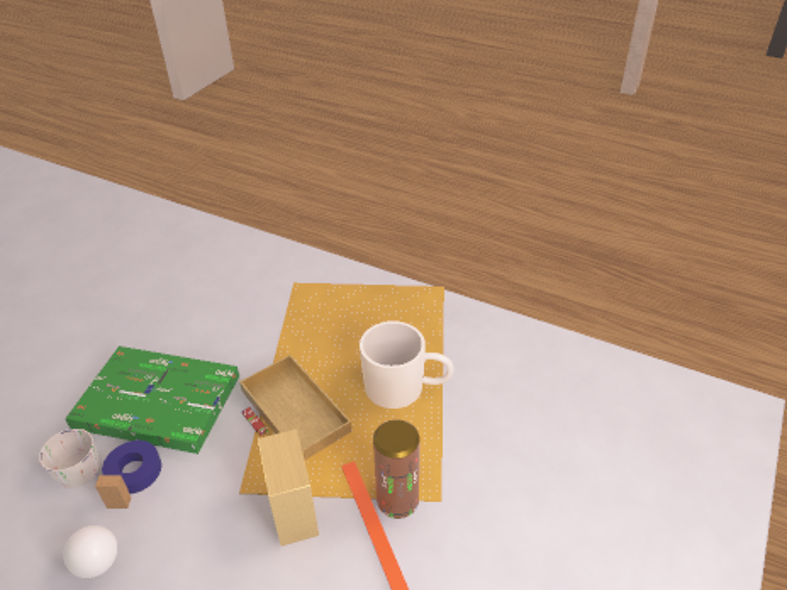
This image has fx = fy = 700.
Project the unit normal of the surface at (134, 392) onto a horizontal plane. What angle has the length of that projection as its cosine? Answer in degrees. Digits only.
90
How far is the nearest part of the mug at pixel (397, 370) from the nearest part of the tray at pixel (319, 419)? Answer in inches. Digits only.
2.0
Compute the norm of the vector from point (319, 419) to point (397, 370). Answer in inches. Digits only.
5.4
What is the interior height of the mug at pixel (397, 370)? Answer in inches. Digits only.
3.4
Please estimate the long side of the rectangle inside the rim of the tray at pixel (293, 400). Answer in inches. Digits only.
6.1
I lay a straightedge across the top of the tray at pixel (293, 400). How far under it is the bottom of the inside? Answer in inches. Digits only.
0.8
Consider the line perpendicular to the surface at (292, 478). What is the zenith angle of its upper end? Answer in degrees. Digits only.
1
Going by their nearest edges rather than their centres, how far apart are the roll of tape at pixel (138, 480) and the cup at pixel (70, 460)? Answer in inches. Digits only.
0.4
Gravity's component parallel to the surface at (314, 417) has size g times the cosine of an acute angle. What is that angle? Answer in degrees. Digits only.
90
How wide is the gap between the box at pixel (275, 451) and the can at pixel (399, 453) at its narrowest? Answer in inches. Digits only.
3.1
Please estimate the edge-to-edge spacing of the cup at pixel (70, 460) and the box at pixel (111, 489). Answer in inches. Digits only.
1.5
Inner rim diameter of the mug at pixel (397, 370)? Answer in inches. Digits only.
3.2
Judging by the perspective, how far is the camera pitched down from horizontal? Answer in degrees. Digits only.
42
